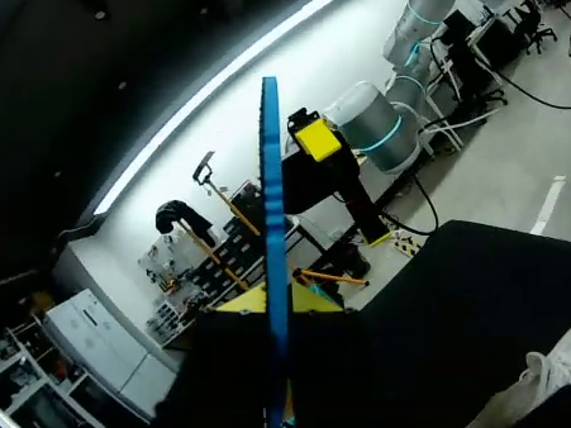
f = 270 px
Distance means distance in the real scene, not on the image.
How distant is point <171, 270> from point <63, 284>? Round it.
178 cm
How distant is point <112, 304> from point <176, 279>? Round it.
98 cm
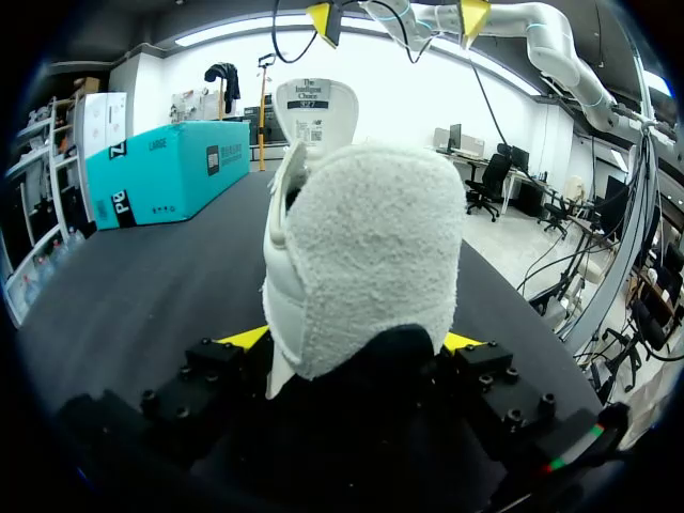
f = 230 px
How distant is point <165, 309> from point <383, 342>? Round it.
18 cm
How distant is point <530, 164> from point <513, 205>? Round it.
92 cm
